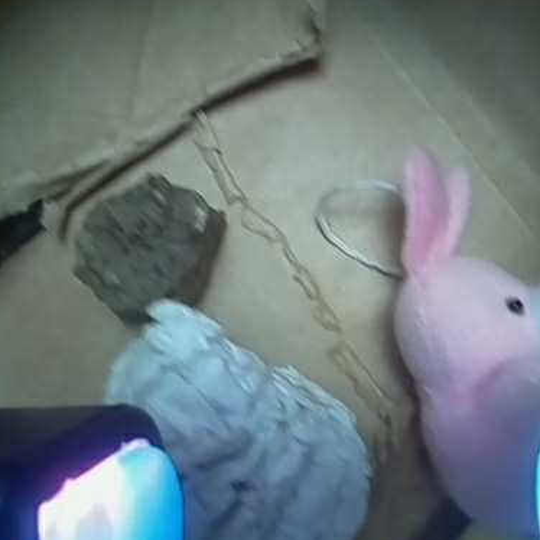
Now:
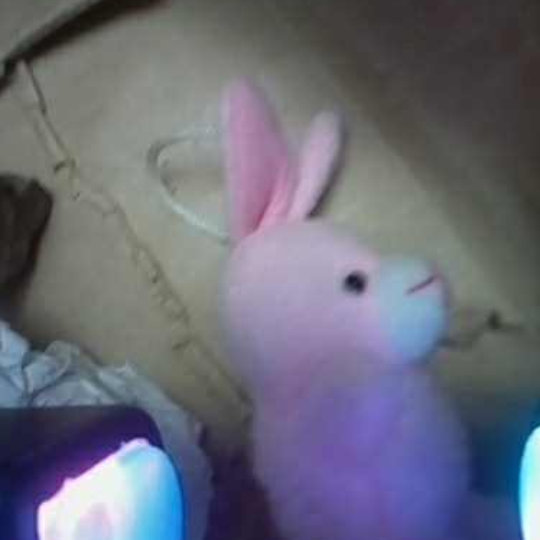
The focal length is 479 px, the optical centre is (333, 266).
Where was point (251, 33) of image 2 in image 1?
[393, 99]
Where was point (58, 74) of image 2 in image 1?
[231, 124]
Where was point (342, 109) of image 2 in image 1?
[466, 163]
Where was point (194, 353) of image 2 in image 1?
[344, 357]
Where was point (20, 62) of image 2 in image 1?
[200, 112]
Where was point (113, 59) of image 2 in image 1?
[279, 115]
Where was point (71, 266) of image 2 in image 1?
[241, 284]
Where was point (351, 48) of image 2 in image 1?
[472, 114]
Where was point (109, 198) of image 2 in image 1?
[275, 229]
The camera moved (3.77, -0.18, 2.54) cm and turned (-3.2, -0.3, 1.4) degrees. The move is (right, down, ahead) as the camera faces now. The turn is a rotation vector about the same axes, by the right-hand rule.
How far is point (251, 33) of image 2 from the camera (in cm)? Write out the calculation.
Same point in image 1: (393, 99)
Lens distortion: small
With the camera's turn undone = (393, 99) rotated by (3.2, 0.3, -1.4) degrees = (392, 67)
Disparity in x = 392 − 251 = 141 px
Pixels from centre = 392 − 333 = 59 px
Depth = (focal length × move right − pixels from centre × move ahead) ÷ disparity = (479 × 3.77 − 59 × 2.54) ÷ 141 = (1805.83 − 149.86) ÷ 141 = 1655.97 ÷ 141 = 11.7 cm
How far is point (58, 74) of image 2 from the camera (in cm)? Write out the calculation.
Same point in image 1: (231, 124)
Lens distortion: too large to triangulate
Depth ≈ 11.4 cm
